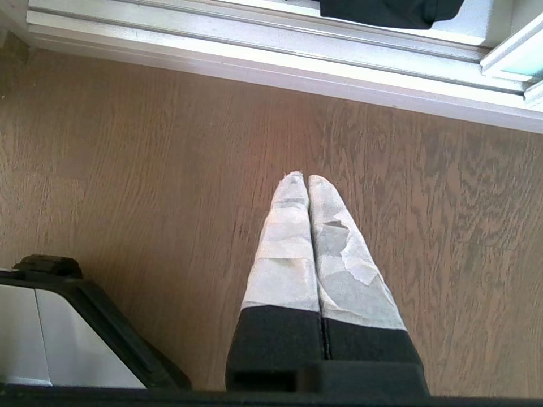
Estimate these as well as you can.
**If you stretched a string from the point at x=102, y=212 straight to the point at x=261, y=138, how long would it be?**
Around 31.9 cm.

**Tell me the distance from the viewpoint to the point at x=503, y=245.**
Around 67.5 cm.

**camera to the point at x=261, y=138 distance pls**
Roughly 67.5 cm from the viewpoint.

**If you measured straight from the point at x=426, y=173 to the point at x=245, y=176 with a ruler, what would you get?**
~33.7 cm

